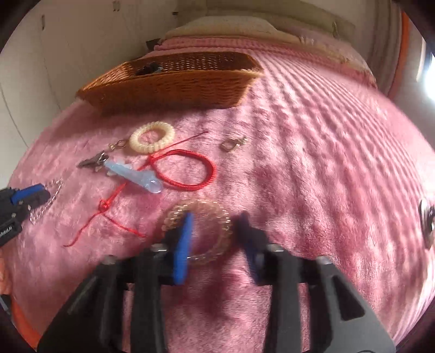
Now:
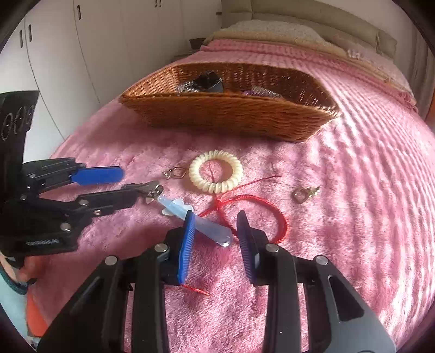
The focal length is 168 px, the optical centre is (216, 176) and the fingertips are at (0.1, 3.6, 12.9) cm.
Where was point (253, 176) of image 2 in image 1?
[184, 136]
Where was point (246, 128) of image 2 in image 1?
[179, 101]
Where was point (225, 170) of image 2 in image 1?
[159, 135]
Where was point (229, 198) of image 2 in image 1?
[161, 154]
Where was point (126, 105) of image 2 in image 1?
[81, 98]
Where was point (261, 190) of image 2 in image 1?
[190, 145]
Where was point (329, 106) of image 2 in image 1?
[250, 68]
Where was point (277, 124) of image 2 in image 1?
[204, 91]
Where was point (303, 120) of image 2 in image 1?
[225, 83]
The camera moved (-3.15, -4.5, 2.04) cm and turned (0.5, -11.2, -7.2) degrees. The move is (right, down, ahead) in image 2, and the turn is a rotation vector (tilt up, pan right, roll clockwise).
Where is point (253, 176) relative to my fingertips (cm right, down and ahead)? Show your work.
Same point in image 1: (184, 136)
Lens distortion: small
Without the rotation = (184, 136) rotated by (-0.5, 11.2, 7.2) degrees = (222, 137)
Shift in y = 137 - 176 = -39 px
Pixels from centre = 137 - 176 = -39 px
Depth = (focal length * move down - pixels from centre * move ahead) / shift = (168 * (-4.5) - (-39) * 2.04) / (-39) = (-756 - (-79.56)) / (-39) = -676.44 / (-39) = 17.3 cm
Right of the camera = (x - centre x) * depth / focal length = (253 - 216) * 17.3 / 168 = 3.8 cm
Down from the camera = (y - centre y) * depth / focal length = (176 - 176) * 17.3 / 168 = 0.0 cm
From the fingertips = (right, down, depth) - fingertips = (3.8, 0.0, 17.3) - (0.1, 3.6, 12.9) = (3.7, -3.6, 4.4) cm
Between the fingers? no
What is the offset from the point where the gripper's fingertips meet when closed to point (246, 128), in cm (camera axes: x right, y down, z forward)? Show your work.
Same point in image 1: (179, 101)
Lens distortion: too large to triangulate
Estimated depth ≈ 19.6 cm
Right of the camera ≈ 3.6 cm
Down from the camera ≈ -5.8 cm
From the fingertips = (right, down, depth) - fingertips = (3.6, -5.8, 19.6) - (0.1, 3.6, 12.9) = (3.5, -9.4, 6.7) cm
Between the fingers? no
